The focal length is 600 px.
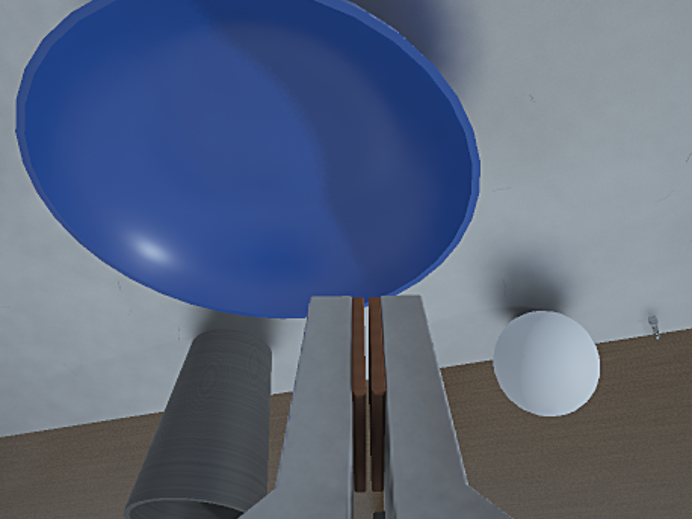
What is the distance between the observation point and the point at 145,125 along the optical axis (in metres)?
0.25

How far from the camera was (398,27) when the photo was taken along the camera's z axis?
21.4 centimetres

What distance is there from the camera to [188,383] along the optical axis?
1.165 ft

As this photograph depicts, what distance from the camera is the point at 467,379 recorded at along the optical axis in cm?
164.2

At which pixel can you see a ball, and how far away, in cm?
(546, 364), 30.8 cm

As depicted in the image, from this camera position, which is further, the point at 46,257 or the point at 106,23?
the point at 46,257

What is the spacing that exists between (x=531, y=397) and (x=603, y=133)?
0.14m

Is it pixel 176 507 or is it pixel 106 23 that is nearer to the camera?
pixel 106 23

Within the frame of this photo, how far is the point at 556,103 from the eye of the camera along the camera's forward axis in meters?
0.23

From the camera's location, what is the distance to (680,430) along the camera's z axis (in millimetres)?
1817

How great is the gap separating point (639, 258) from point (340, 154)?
169 millimetres

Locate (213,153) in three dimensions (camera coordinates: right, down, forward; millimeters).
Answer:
(-58, -47, 261)

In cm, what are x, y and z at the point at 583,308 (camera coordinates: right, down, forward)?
(13.7, 2.8, 34.3)

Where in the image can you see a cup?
(209, 441)

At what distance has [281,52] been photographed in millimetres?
220

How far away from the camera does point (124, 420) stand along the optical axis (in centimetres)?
194.5

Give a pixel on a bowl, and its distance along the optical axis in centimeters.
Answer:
(247, 144), 25.6 centimeters

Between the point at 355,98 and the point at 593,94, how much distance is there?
0.10m
